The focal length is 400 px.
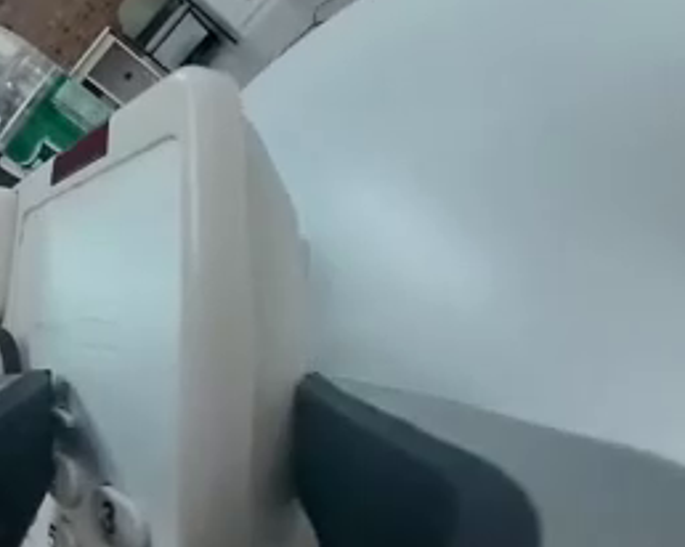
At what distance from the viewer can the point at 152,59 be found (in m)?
2.206

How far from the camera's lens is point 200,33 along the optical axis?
8.278ft

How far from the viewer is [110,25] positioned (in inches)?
88.88

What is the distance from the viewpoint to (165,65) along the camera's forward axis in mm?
2459
